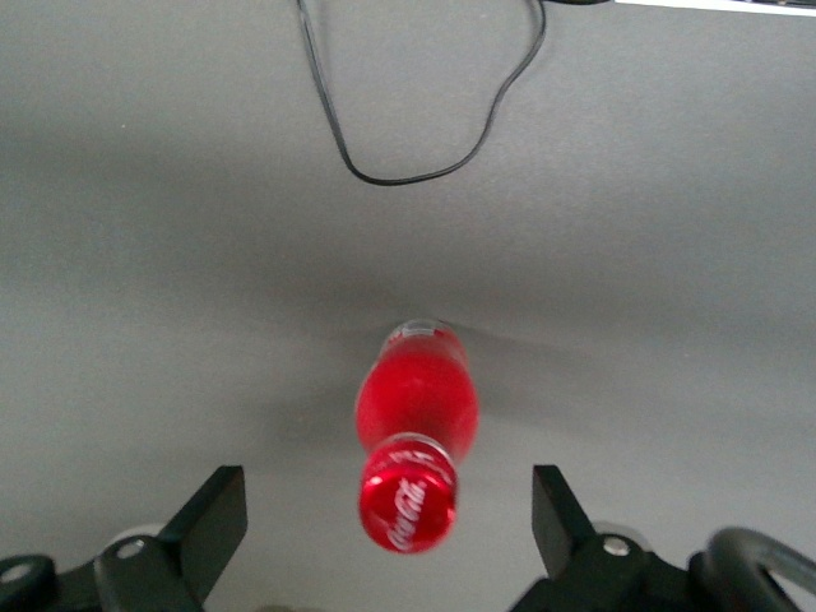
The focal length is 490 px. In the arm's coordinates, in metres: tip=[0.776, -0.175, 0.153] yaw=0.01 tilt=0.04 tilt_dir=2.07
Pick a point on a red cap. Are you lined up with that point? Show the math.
Red cap: at (408, 509)
Spot straight below the gripper: (382, 475)
Gap right in the picture ~ 0.009 m
Gap up in the picture ~ 0.008 m (measured in the arm's xy plane; from this camera angle, the point appears below the landing spot)
Picture right, in the arm's axes = (cos(yaw), sin(yaw)) = (cos(0.01), sin(0.01)) = (1.000, 0.010)
Picture up, in the arm's axes = (-sin(yaw), cos(yaw)) = (-0.010, 1.000)
Move = gap right * picture right + gap up * picture up = 0.009 * (1.000, 0.010) + 0.008 * (-0.010, 1.000) = (0.009, 0.008) m
Target = tip + move = (0.776, -0.175) + (0.009, 0.008) = (0.785, -0.167) m
Distance to move = sqrt(0.009**2 + 0.008**2) = 0.012 m
Lined up (within 0.02 m)? 0.012 < 0.02, so yes
